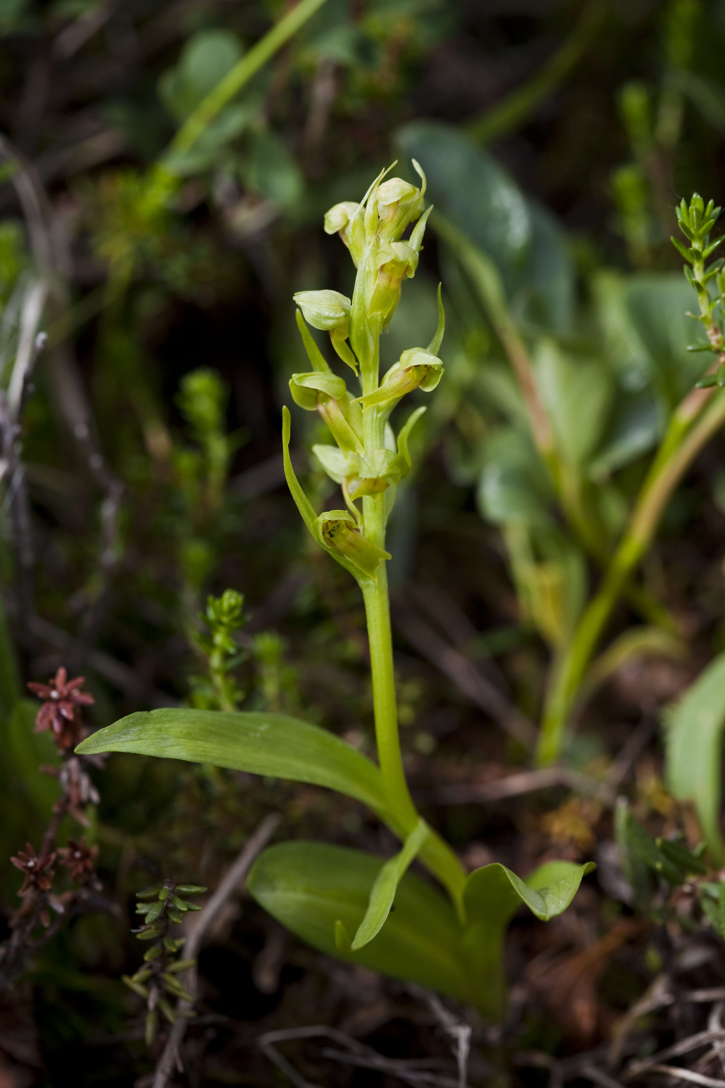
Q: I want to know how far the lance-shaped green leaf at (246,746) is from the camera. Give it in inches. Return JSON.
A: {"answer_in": 6.5}
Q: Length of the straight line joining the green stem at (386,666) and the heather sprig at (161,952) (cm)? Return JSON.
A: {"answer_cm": 5.0}
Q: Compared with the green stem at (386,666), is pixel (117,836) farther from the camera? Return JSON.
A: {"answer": true}
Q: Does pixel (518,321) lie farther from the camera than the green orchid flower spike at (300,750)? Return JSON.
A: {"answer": true}
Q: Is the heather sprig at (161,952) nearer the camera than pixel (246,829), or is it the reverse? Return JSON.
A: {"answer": "heather sprig at (161,952)"}
